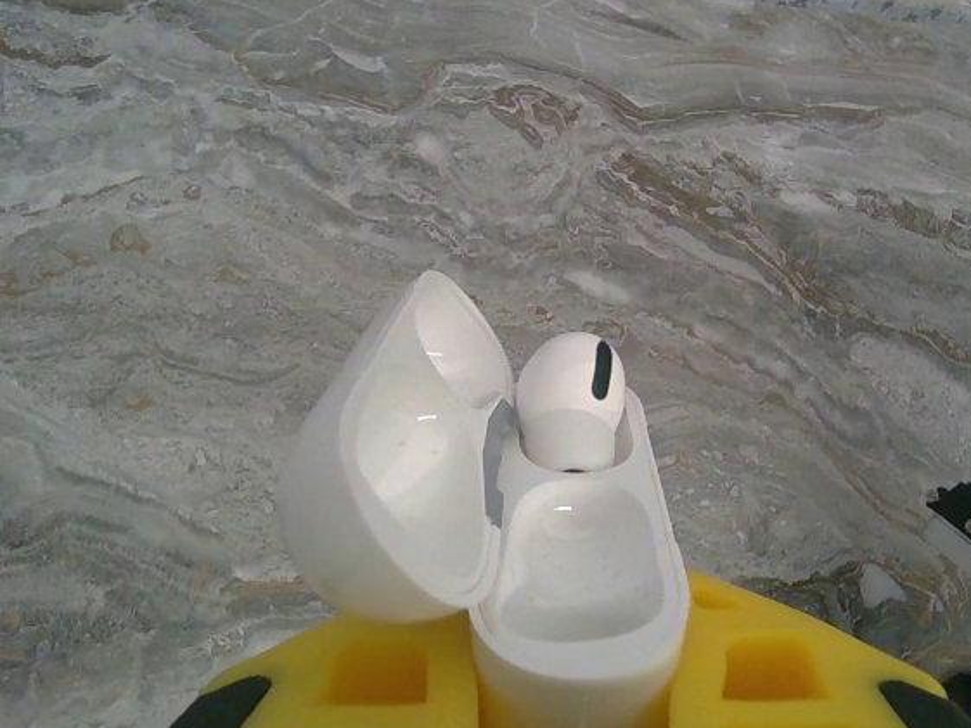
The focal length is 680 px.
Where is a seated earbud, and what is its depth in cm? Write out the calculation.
Position in the image: (570, 398)
Edge pixels: (516, 402), (623, 402)
Size in the image = 623 - 516 = 107 px
Actual size ≈ 1.3 cm
Depth = focal length × actual size / size in the image = 680 × 1.3 / 107 = 8.3 cm
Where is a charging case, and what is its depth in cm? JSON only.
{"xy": [580, 606], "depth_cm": 6.4}
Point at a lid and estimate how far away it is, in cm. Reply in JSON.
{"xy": [390, 459], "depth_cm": 6.2}
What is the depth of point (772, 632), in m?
0.068
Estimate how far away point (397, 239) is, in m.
0.308
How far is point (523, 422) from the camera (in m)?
0.081
